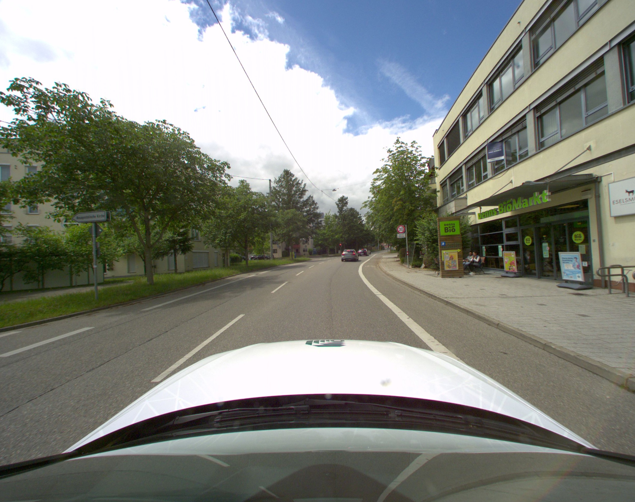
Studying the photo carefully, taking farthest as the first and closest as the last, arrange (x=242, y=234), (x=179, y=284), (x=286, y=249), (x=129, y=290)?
1. (x=286, y=249)
2. (x=242, y=234)
3. (x=179, y=284)
4. (x=129, y=290)

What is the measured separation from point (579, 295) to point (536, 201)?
122 inches

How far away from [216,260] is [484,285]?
3240 centimetres

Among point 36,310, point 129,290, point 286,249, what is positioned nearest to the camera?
point 36,310

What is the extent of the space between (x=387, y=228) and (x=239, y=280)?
14.5 metres

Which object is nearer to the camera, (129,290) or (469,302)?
(469,302)

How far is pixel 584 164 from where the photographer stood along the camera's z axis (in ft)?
21.3

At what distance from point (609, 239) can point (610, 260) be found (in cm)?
62

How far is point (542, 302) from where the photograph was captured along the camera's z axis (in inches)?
244

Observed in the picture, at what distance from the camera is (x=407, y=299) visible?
7290 mm

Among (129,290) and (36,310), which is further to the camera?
(129,290)

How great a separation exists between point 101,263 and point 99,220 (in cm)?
942

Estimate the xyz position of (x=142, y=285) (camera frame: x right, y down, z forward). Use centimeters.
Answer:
(-905, 178, 1201)

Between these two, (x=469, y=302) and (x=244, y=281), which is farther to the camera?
(x=244, y=281)

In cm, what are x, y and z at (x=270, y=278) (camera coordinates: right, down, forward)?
(-294, 165, 1359)

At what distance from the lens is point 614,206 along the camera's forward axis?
693 centimetres

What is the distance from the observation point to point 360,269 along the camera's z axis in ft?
60.7

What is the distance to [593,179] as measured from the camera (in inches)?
293

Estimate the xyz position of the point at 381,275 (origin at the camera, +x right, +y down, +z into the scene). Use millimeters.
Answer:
(3594, 1542, 14399)

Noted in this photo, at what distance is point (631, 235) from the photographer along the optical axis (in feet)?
21.8

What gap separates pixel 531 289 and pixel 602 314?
309 centimetres

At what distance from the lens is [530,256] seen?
1146 centimetres

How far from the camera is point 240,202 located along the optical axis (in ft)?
68.2
